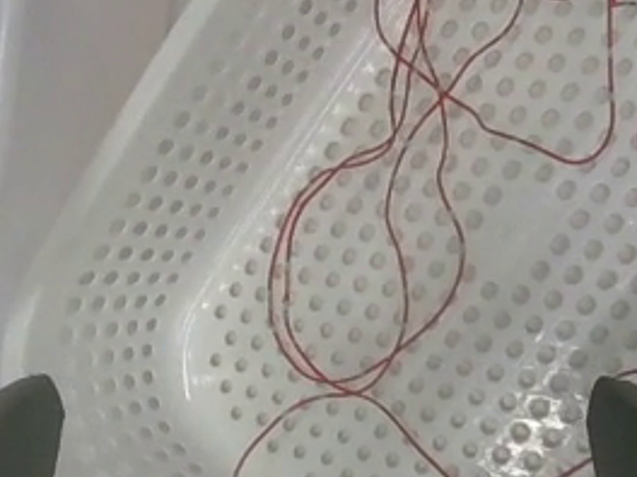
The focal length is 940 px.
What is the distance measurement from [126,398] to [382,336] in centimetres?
10.8

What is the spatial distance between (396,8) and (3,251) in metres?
0.178

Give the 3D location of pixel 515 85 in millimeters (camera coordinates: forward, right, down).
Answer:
(363, 75, -58)

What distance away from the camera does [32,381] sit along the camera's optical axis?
0.459ft

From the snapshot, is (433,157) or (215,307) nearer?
(433,157)

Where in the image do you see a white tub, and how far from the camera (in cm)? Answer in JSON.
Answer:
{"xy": [8, 68], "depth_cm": 27.3}

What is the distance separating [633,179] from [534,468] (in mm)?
114

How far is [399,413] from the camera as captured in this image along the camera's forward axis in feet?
1.220

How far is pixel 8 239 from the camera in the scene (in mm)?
302

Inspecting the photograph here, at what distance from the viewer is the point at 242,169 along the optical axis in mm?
386

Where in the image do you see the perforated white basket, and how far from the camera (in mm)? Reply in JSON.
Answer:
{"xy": [109, 430], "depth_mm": 368}

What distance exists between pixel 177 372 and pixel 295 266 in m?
0.070

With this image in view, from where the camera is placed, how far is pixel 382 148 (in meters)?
0.380

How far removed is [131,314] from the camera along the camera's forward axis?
0.385 meters

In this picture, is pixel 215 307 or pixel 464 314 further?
pixel 215 307

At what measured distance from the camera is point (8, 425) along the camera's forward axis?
124 mm

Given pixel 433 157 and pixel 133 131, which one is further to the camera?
pixel 433 157

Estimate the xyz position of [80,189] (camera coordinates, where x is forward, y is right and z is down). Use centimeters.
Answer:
(33.2, -8.3, -1.7)

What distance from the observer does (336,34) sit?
37.7 cm
